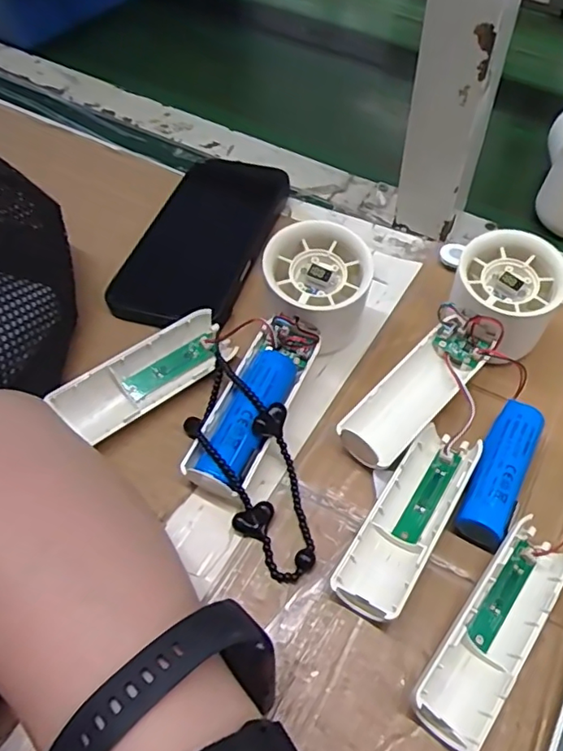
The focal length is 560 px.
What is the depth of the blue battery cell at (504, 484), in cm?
27.7
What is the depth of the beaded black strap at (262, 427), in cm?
27.3
